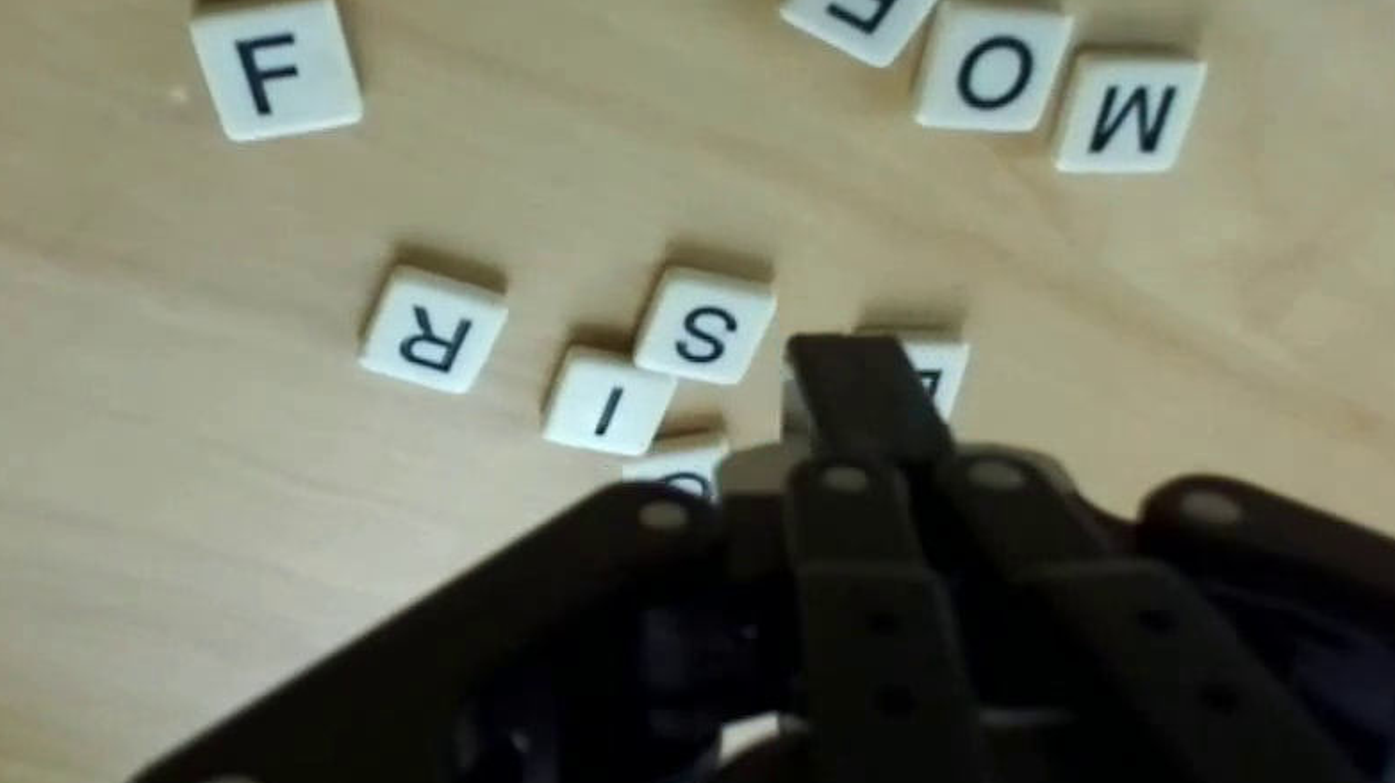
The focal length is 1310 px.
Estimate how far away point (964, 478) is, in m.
0.129
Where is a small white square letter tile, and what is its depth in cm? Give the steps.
Pixel: (1135, 95)
Endpoints: (1064, 112), (1193, 115)
Apparent size = √((1193 − 1064)² + (115 − 112)²) = 129 px
Actual size ≈ 2.0 cm
Distance from the camera = focal length × actual size ÷ apparent size = 1310 × 2.0 ÷ 129 = 20.3 cm
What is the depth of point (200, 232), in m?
0.192
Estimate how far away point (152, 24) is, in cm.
17.3
